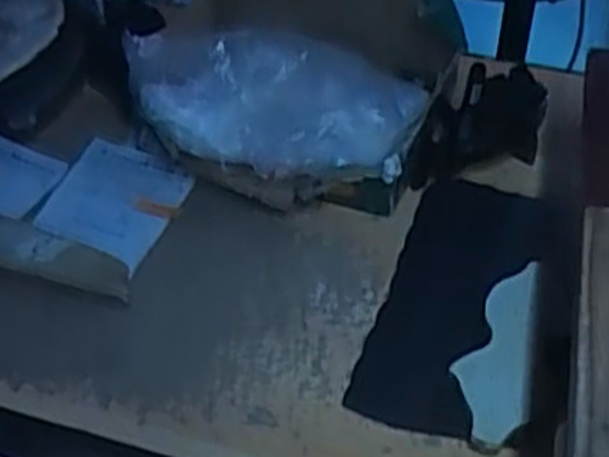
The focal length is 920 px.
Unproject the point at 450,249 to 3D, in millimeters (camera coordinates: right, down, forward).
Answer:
(143, 21, 898)

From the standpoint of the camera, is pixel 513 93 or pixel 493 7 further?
pixel 493 7

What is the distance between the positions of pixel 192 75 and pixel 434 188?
27.8 cm

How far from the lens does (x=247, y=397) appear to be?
78.4cm

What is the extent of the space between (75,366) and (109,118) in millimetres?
356

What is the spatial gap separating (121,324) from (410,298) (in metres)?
0.267

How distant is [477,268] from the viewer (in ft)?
2.879

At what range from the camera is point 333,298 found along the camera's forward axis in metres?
0.857

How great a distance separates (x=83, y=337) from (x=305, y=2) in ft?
1.623

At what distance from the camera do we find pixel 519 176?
971 millimetres

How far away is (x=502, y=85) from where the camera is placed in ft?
3.198

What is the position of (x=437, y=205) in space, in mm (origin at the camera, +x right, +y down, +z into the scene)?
(139, -24, 957)

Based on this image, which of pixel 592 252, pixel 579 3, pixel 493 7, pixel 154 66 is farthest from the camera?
pixel 493 7

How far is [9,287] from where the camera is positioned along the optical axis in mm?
863

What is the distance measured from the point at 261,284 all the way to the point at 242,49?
10.09 inches

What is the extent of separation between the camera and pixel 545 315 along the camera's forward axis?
840 mm

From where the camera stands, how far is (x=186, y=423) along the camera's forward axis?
758 mm

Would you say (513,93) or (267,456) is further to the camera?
(513,93)

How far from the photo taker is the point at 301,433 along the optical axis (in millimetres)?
764

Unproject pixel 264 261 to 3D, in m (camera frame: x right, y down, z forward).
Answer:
(-0.039, 0.032, 0.881)

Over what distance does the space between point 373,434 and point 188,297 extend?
21.8 cm

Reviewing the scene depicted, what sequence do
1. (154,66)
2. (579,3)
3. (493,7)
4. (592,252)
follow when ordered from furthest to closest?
(493,7), (579,3), (154,66), (592,252)

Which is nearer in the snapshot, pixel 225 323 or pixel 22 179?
pixel 225 323
